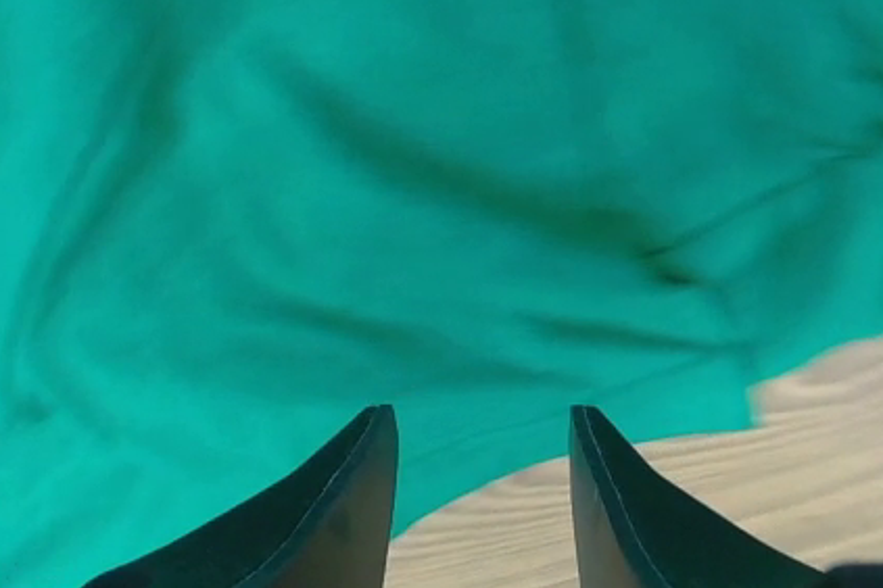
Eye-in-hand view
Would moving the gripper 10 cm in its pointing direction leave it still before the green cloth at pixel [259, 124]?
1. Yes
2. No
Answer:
2. No
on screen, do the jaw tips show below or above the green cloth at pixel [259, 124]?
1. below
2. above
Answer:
1. below
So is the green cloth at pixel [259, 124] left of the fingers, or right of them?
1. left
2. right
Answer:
1. left
